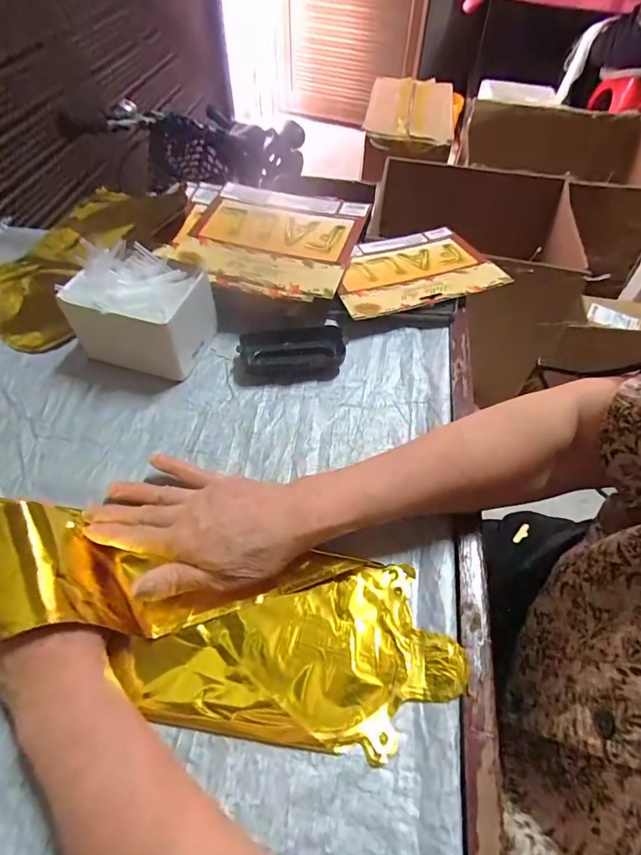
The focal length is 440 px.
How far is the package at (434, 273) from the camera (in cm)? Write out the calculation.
Endpoints: (339, 297), (497, 266)
True size ≈ 19.8 cm
Apparent size = √((497 − 339)² + (297 − 266)²) = 161 px
Distance = focal length × true size ÷ apparent size = 440 × 19.8 ÷ 161 = 54.1 cm
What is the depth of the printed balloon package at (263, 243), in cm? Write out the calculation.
Endpoints: (155, 251), (340, 283)
True size ≈ 21.6 cm
Apparent size = √((340 − 155)² + (283 − 251)²) = 188 px
Distance = focal length × true size ÷ apparent size = 440 × 21.6 ÷ 188 = 50.6 cm
